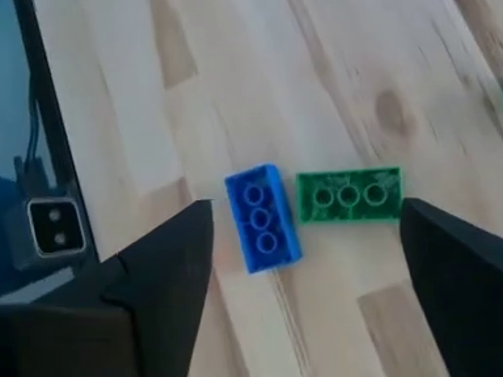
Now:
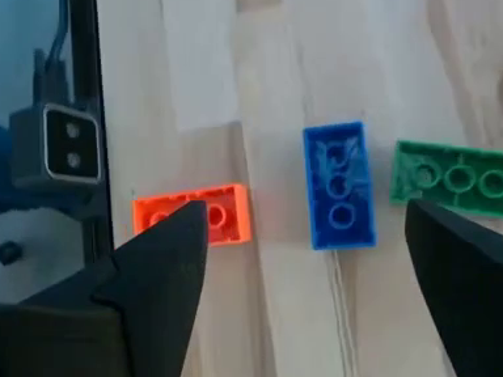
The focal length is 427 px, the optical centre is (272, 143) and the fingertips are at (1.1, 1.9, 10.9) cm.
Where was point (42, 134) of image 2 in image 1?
[29, 225]
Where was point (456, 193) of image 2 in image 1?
[348, 207]
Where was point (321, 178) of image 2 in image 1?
[248, 214]
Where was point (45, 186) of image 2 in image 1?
[42, 263]
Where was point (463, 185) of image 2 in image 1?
[352, 200]
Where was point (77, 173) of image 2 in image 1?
[66, 247]
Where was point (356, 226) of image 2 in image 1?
[278, 249]
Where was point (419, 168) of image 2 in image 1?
[318, 192]
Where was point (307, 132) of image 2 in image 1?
[227, 181]
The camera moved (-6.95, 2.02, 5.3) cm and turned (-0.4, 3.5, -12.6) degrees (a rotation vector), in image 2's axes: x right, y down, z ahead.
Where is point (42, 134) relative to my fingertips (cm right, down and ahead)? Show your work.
Same point in image 1: (29, 225)
Lens distortion: small
With the camera's turn undone = (29, 225) rotated by (0.4, -3.5, 12.6) degrees = (-19, 165)
Parallax in x = -19 - 42 = -61 px
Pixels from centre = -19 - 272 = -291 px
Depth = (focal length * move right - pixels from centre * move ahead) / parallax = (427 * (-6.95) - (-291) * 5.3) / (-61) = (-2967.65 - (-1542.3)) / (-61) = -1425.35 / (-61) = 23.4 cm
Right of the camera = (x - centre x) * depth / focal length = (42 - 272) * 23.4 / 427 = -12.6 cm
Down from the camera = (y - centre y) * depth / focal length = (134 - 143) * 23.4 / 427 = -0.5 cm
Offset = (right, down, depth) - fingertips = (-12.6, -0.5, 23.4) - (1.1, 1.9, 10.9) = (-13.7, -2.4, 12.5) cm
If I closed now, would that point be between the fingertips? no
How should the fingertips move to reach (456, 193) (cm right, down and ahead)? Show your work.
Same point in image 1: (348, 207)
Lens distortion: small
With the camera's turn undone = (348, 207) rotated by (0.4, -3.5, 12.6) degrees = (306, 216)
Parallax in x = 306 - 456 = -150 px
Pixels from centre = 306 - 272 = 34 px
Depth = (focal length * move right - pixels from centre * move ahead) / parallax = (427 * (-6.95) - 34 * 5.3) / (-150) = (-2967.65 - 180.2) / (-150) = -3147.85 / (-150) = 21.0 cm
Right of the camera = (x - centre x) * depth / focal length = (456 - 272) * 21.0 / 427 = 9.0 cm
Down from the camera = (y - centre y) * depth / focal length = (193 - 143) * 21.0 / 427 = 2.5 cm
Offset = (right, down, depth) - fingertips = (9.0, 2.5, 21.0) - (1.1, 1.9, 10.9) = (7.9, 0.6, 10.1) cm
If I closed now, would that point be between the fingertips? no
